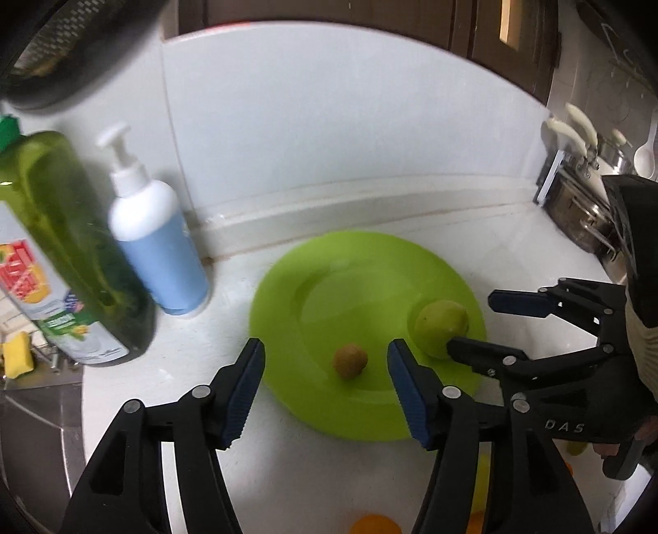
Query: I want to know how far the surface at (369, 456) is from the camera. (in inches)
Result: Approx. 6.1 in
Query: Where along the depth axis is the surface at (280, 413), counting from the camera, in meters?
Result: Approx. 0.177 m
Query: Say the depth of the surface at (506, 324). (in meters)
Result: Approx. 0.234 m
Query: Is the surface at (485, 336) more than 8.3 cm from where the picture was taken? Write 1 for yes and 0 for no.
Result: 1
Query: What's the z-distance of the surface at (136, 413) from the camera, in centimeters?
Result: Approx. 5.9 cm
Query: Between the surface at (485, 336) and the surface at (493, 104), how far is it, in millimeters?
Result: Approx. 341 mm
